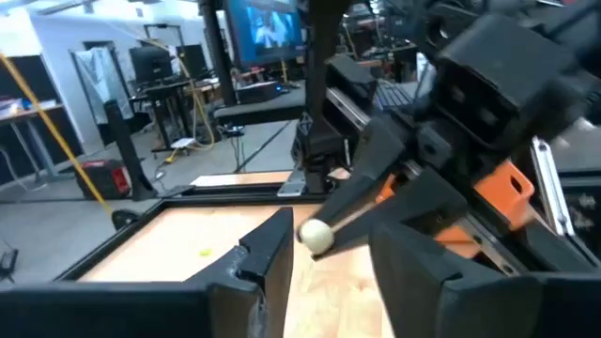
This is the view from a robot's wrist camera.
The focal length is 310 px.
**How far do the fingertips need to slide left or right to match up with the trinket located at column 315, row 236?**
Left by 0.4 centimeters

**How far forward is the trinket located at column 315, row 236, measured from the fingertips along where the gripper points?**
3.8 centimeters

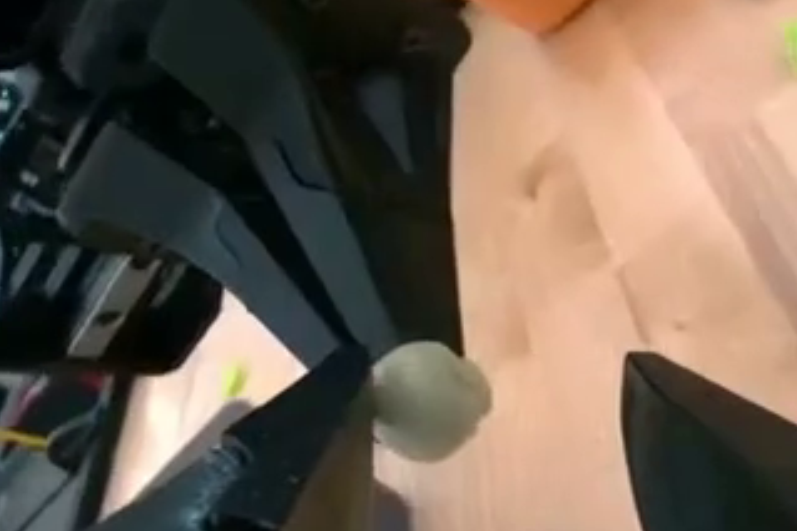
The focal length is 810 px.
**How far do the fingertips need to slide left or right to match up with the pale tan trinket located at column 427, row 400?**
Left by 1.1 centimeters

**How far forward is the pale tan trinket located at column 427, row 400, measured from the fingertips along where the gripper points?**
0.7 centimeters

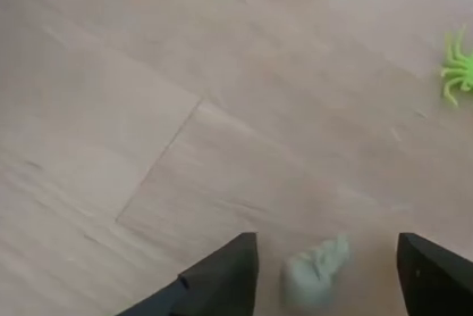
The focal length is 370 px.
**How far do the fingertips need to slide left or right to match up with the pale tan trinket?**
Left by 0.2 centimeters

